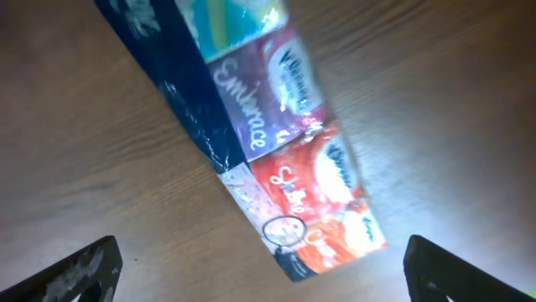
Forward gap along the gripper's axis between gripper tips and the printed snack packet @ column 246, row 101, in inches?
About 2.1 inches
How far must I translate sideways so my jaws align with the printed snack packet @ column 246, row 101, in inches?
0.4 inches left
